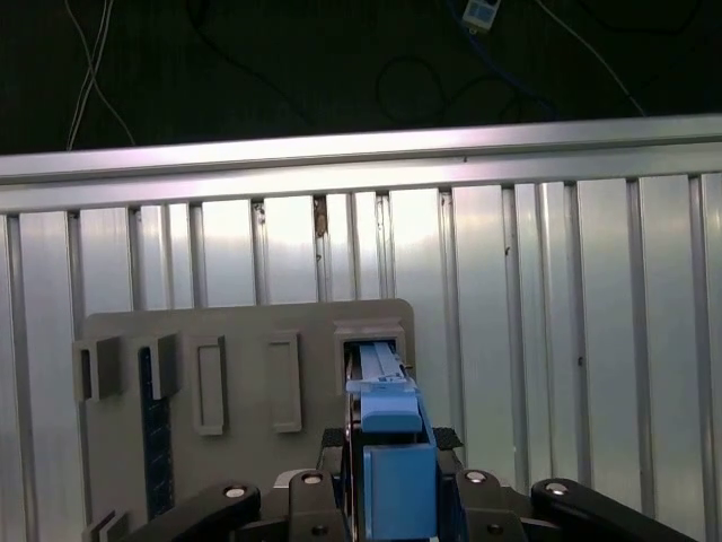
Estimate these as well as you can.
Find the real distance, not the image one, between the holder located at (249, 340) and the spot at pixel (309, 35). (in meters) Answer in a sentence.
The holder located at (249, 340) and the spot at pixel (309, 35) are 1.062 m apart.
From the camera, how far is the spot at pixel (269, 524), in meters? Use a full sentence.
The distance between the camera and the spot at pixel (269, 524) comes out to 0.099 m.
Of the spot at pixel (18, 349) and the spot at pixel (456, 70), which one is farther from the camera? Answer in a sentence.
Looking at the spot at pixel (456, 70) and the spot at pixel (18, 349), the one further back is the spot at pixel (456, 70).
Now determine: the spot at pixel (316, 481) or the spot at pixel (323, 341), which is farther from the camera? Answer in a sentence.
Of the spot at pixel (316, 481) and the spot at pixel (323, 341), the more remote from the camera is the spot at pixel (323, 341).
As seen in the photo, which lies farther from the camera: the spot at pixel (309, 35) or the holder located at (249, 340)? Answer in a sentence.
Seen from the camera, of the spot at pixel (309, 35) and the holder located at (249, 340) the further one is the spot at pixel (309, 35).
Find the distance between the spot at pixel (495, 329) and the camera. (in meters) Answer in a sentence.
Relative to the camera, the spot at pixel (495, 329) sits at a depth of 0.286 m.
